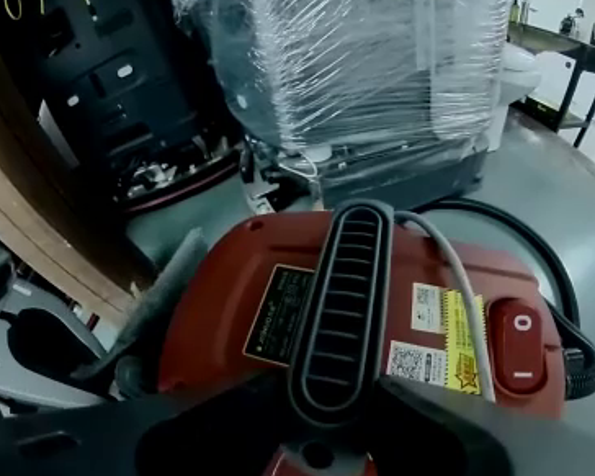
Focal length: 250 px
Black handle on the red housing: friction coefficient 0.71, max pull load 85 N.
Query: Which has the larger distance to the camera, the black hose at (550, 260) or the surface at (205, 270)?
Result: black hose at (550, 260)
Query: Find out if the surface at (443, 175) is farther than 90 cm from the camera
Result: No
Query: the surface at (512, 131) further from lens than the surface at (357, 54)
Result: Yes
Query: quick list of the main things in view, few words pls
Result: red machine with black handle, switch, labels, hoses, plastic-wrapped equipment, dark panel
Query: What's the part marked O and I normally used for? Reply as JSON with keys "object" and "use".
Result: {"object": "rocker switch", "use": "turning the machine on and off"}
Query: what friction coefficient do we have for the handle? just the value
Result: 0.71
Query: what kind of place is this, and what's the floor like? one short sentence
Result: It looks like a cluttered workshop or storage area with a smooth grey-green floor.
